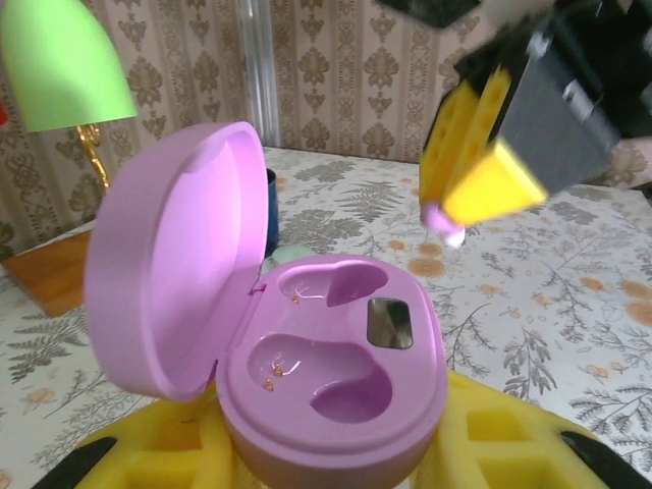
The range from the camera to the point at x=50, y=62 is 27.8 cm.
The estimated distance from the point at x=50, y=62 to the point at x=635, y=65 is 34.5 cm.
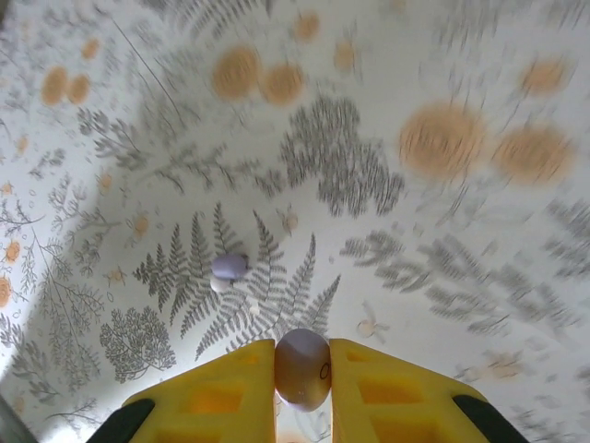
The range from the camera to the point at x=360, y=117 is 20.6 cm.
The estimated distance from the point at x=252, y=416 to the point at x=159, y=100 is 27.3 cm.
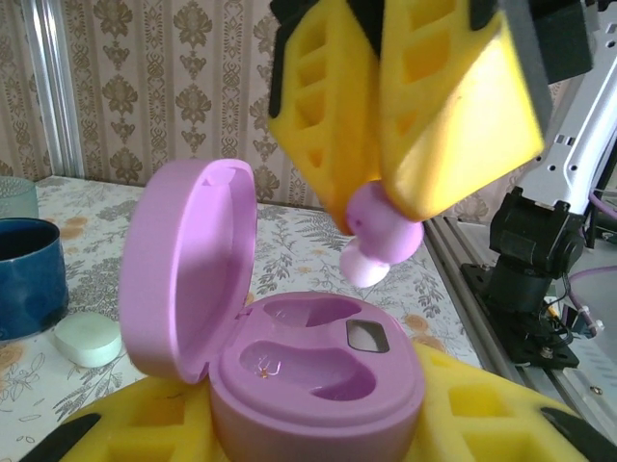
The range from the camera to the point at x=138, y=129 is 72.8 cm.
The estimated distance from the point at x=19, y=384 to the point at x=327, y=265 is 35.3 cm.
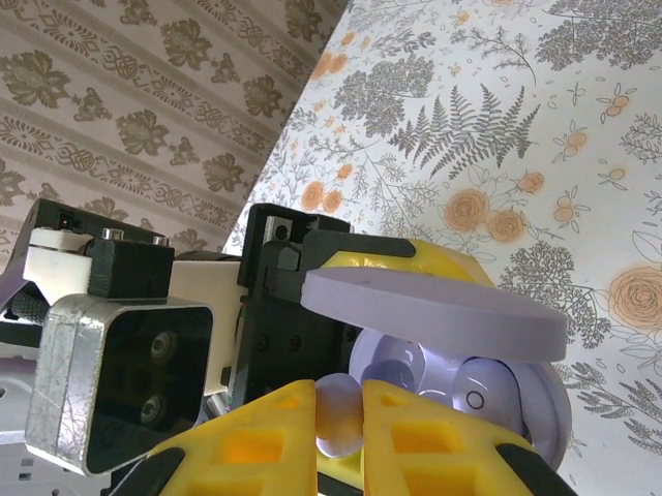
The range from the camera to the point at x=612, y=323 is 25.7 cm.
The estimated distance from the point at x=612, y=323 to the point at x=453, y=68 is 29.0 cm.
